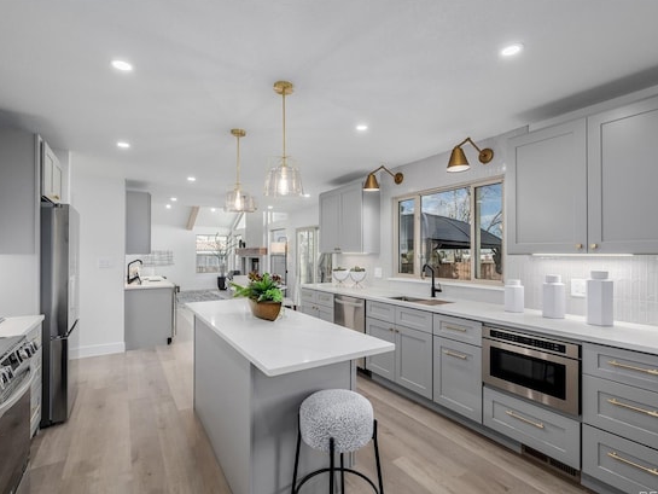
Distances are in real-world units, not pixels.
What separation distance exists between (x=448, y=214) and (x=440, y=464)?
242 centimetres

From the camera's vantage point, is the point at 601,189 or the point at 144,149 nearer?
the point at 601,189

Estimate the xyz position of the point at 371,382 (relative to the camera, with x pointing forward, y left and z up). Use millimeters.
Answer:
(3749, -460, -1466)

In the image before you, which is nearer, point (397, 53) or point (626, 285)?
point (397, 53)

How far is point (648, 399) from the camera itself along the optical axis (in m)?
1.77

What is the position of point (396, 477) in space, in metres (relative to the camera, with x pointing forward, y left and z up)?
(2.11, -0.42, -1.41)

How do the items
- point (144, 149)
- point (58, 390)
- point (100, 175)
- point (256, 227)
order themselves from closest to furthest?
point (58, 390), point (144, 149), point (100, 175), point (256, 227)

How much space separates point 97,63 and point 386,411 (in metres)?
3.24

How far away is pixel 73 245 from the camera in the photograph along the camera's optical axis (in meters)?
3.09

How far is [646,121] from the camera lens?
2.03m

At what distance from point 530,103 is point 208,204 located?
660 cm

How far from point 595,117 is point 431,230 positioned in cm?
194

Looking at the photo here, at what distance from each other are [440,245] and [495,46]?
2350mm

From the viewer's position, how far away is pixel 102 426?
9.01ft

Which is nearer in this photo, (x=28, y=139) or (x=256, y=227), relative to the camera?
(x=28, y=139)

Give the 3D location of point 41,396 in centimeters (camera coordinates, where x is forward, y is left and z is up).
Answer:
(267, 221, -115)

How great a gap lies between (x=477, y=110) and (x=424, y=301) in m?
1.88

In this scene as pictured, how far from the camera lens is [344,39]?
1.73m

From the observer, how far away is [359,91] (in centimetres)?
229

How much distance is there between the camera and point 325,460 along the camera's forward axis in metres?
1.95

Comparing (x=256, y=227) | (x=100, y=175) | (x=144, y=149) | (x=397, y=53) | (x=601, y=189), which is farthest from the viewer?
(x=256, y=227)

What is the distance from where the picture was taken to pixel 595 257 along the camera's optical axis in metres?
2.50

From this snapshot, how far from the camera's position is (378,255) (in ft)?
15.0
